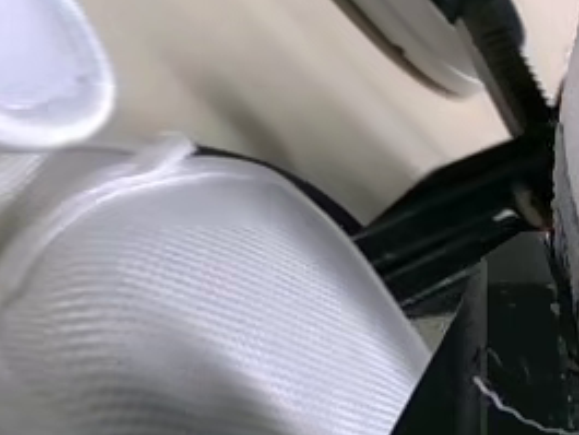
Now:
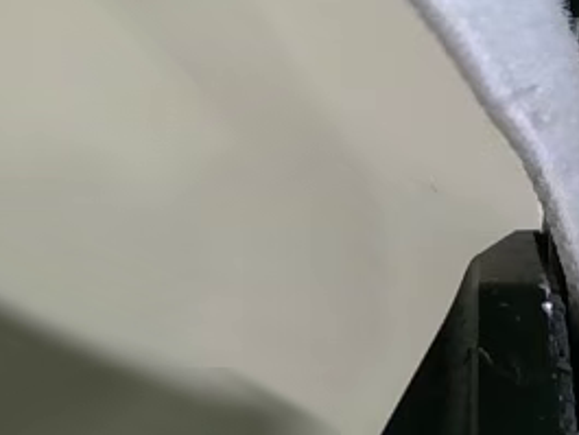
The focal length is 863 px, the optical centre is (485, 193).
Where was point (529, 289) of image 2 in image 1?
on the gripper
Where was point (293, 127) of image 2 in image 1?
out of view
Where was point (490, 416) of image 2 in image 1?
on the gripper
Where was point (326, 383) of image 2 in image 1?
out of view
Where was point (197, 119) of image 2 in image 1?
out of view
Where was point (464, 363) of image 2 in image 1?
on the gripper
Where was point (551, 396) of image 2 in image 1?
on the gripper
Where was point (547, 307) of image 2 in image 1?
on the gripper
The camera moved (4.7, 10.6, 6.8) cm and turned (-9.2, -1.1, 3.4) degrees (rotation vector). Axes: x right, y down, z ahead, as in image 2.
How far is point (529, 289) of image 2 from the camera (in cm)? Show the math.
Match in image 1: it moves with the camera, so can't triangulate
Depth by eye ≈ 7.8 cm
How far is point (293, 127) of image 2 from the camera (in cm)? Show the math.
Match in image 1: out of view, so can't triangulate
Depth by eye ≈ 12.2 cm
